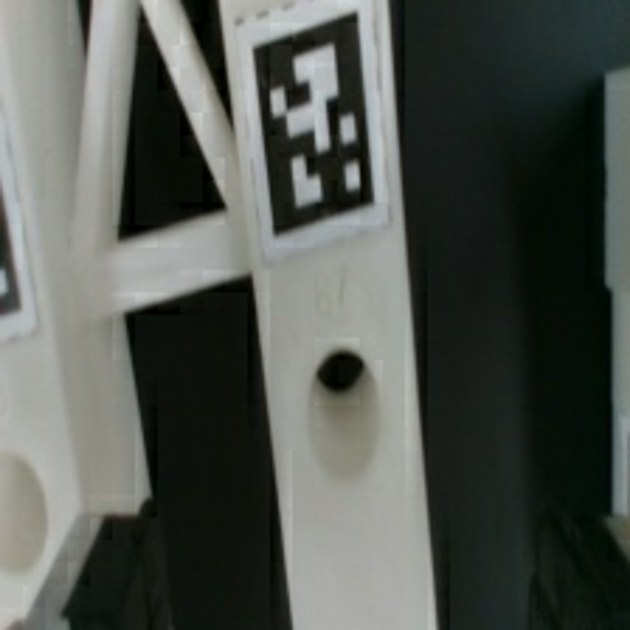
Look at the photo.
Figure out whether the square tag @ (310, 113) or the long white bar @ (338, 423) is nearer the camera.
The square tag is closest.
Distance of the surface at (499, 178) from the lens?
The depth is 0.11m.
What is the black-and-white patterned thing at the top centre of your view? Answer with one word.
Marker
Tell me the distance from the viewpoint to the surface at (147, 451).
It's about 0.12m away.
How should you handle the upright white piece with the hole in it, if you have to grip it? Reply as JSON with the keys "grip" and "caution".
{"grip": "close on its two long side edges, below the hole", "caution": "avoid scraping or covering the printed marker"}
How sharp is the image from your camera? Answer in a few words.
Somewhat soft and blurry
